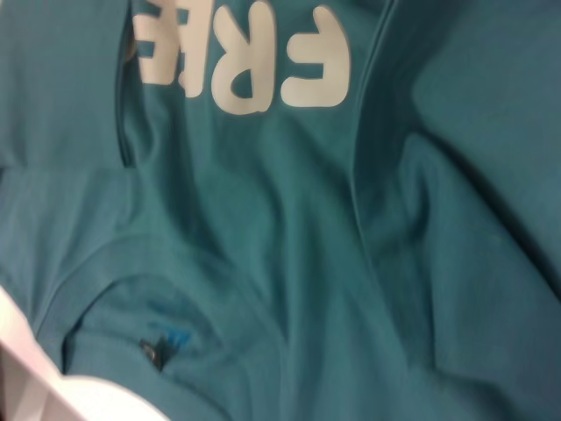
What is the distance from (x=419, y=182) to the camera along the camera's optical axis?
21.7cm

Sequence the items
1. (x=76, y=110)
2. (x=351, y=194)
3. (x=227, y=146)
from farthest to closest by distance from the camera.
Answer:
(x=76, y=110) → (x=227, y=146) → (x=351, y=194)

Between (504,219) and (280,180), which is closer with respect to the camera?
(504,219)

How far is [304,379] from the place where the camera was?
0.828 feet

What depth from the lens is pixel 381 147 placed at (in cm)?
22.5

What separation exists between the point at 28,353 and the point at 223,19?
0.268 m

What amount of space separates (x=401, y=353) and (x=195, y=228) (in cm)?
12.9

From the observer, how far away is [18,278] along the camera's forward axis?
0.375m

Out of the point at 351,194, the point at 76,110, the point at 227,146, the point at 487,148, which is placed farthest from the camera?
the point at 76,110

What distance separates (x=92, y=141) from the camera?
1.065 ft

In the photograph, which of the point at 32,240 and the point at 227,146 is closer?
the point at 227,146

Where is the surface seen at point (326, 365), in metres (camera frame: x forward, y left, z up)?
(0.241, -0.018, -0.069)

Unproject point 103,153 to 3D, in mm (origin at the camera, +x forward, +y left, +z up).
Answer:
(320, 109, 36)

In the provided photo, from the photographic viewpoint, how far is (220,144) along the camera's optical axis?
0.913ft

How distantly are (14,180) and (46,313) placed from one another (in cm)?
9.7

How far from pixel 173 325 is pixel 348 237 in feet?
0.423

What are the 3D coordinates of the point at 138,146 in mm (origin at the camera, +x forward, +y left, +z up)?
(303, 83, 38)

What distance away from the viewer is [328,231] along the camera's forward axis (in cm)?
23.9

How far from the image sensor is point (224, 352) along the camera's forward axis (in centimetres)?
28.1

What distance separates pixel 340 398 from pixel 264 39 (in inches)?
6.80

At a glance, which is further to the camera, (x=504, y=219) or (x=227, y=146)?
(x=227, y=146)

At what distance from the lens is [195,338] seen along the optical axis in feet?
0.972

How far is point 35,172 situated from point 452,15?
286 mm
